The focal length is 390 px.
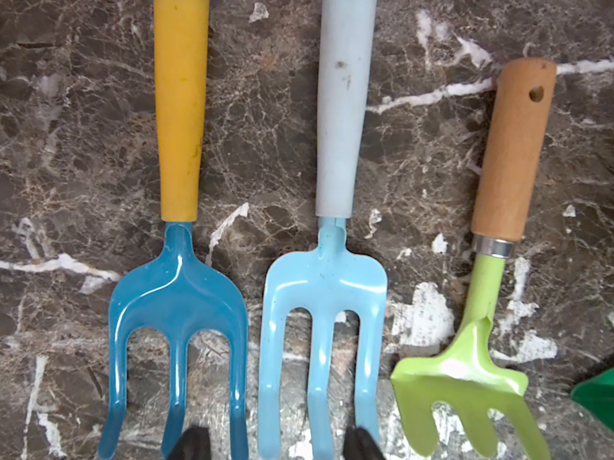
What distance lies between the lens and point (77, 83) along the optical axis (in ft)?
0.616

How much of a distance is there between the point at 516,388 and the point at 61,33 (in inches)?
11.47

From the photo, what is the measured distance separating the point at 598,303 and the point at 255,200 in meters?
0.193

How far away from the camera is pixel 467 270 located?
0.216m

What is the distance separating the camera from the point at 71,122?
0.619ft

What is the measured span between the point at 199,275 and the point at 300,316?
0.187ft

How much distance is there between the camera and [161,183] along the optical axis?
18.0 cm

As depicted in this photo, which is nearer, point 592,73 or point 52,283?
point 52,283

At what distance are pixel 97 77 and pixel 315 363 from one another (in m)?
0.176

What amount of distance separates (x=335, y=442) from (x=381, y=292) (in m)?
0.083

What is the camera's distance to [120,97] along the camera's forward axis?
19.0 cm

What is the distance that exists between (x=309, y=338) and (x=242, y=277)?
47 millimetres

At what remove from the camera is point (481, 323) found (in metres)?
0.205

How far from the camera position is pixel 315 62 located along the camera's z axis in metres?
0.199

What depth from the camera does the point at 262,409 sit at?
20.1cm

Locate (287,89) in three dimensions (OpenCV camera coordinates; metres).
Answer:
(-0.011, -0.067, 0.199)

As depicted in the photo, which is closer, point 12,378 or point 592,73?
point 12,378

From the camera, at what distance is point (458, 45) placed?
8.14 inches

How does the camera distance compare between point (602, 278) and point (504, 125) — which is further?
point (602, 278)

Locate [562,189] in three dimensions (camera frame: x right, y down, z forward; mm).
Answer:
(134, -20, 218)

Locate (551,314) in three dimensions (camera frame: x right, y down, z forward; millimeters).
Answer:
(131, 43, 222)
